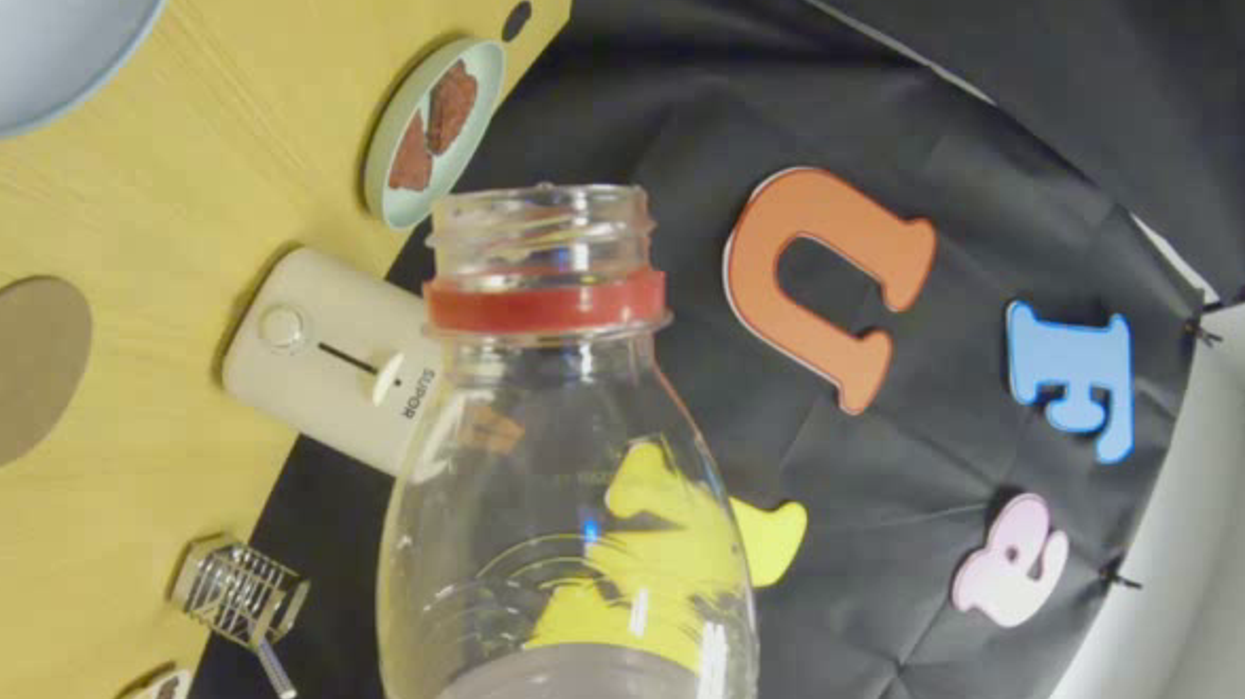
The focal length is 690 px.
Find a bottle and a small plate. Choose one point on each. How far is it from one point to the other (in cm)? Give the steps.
Bottle: at (564, 564), depth ≈ 8.7 cm
Small plate: at (403, 198), depth ≈ 61.0 cm
Gap in the image plane ≈ 33.8 cm
Depth gap = 61.0 − 8.7 = 52.3 cm
Total distance = √(gap in the image plane² + depth gap²) = √(33.8² + 52.3²) = 62.3 cm
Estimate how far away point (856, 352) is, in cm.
92.3
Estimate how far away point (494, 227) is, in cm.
8.3
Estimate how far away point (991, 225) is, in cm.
95.5
